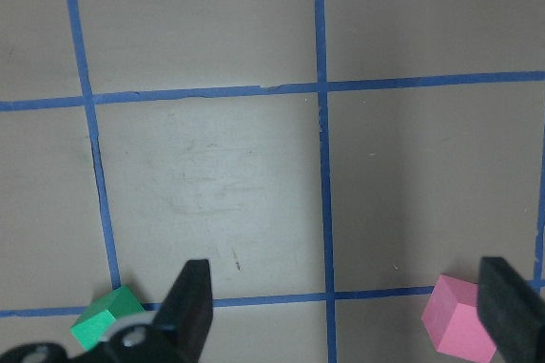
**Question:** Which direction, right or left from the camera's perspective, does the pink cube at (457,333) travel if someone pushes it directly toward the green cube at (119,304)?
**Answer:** left

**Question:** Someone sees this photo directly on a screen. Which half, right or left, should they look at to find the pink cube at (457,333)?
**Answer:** right

